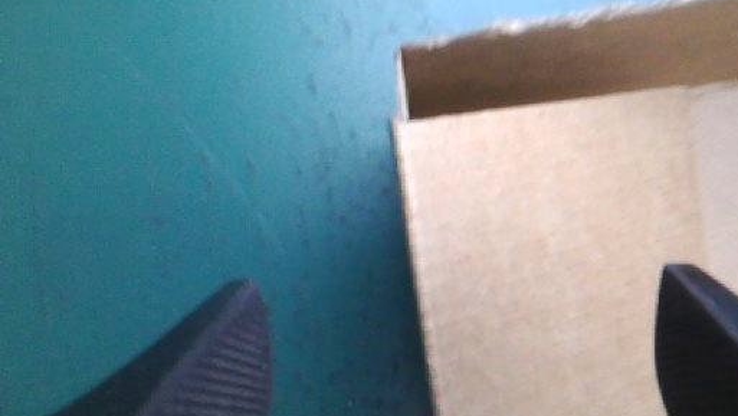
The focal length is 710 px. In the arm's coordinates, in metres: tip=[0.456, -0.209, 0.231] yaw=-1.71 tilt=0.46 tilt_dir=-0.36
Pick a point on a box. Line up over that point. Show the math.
Box: pixel (730, 130)
Spot straight below the gripper: (443, 294)
Offset right in the image ≈ 0.123 m
Offset up in the image ≈ 0.044 m
Image right, in the arm's axes = (cos(yaw), sin(yaw)) = (cos(-1.71), sin(-1.71)) = (-0.139, -0.990)
Image up, in the arm's axes = (-sin(yaw), cos(yaw)) = (0.990, -0.139)
Move = offset right × image right + offset up × image up = 0.123 × (-0.139, -0.990) + 0.044 × (0.990, -0.139) = (0.026, -0.128) m
Target = tip + move = (0.456, -0.209) + (0.026, -0.128) = (0.482, -0.337) m
Length of the move = √(0.026² + (-0.128)²) = 0.131 m
Lined up to begin with (within 0.02 m)? 0.131 ≥ 0.02, so no
